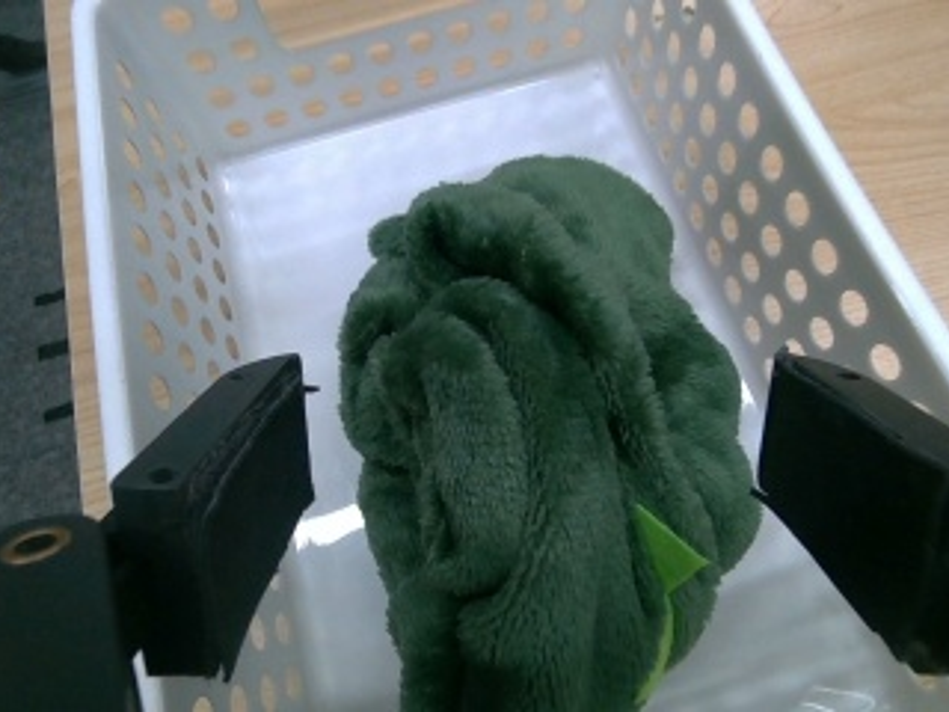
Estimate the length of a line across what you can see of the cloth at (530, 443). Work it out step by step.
Physical span ≈ 10.0 cm
Opposite edges: (360, 479), (740, 400)
Apparent span = √((740 − 360)² + (479 − 400)²) = 388 px
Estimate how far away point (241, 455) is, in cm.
7.5
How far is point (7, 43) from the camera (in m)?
1.00
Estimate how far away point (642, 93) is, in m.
0.23
